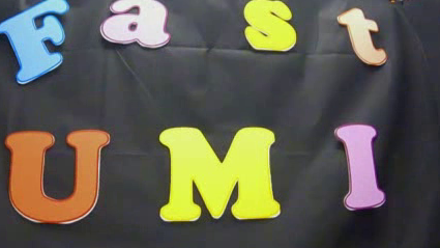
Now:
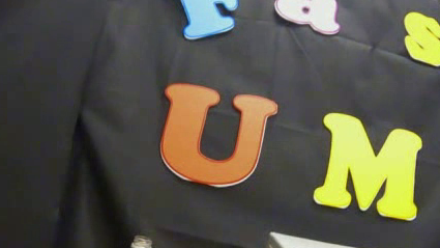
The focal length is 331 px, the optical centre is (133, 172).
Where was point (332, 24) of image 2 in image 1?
[162, 35]
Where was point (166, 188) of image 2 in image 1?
[22, 232]
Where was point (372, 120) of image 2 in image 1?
[213, 126]
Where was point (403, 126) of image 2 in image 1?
[250, 123]
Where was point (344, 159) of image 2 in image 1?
[186, 172]
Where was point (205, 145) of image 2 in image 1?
[48, 187]
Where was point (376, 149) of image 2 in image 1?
[221, 155]
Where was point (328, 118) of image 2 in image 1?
[164, 135]
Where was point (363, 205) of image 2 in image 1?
[216, 214]
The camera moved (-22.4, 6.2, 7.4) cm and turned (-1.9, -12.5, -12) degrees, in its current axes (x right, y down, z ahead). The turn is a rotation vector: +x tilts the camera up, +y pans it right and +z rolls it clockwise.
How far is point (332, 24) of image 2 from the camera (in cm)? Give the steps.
In image 1: (162, 35)
Lens distortion: too large to triangulate
Depth by eye ≈ 78.6 cm
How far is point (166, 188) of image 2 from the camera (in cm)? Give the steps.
In image 1: (22, 232)
Lens distortion: too large to triangulate
Depth by eye ≈ 83.0 cm
